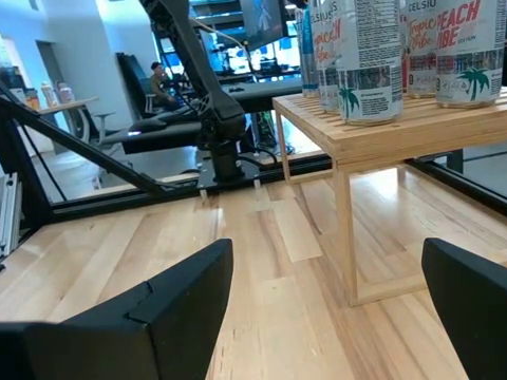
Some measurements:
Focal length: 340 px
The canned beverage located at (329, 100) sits 28.9 centimetres from the gripper's fingertips.
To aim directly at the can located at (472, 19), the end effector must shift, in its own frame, up.
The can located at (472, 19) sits 27.5 centimetres from the gripper's fingertips.
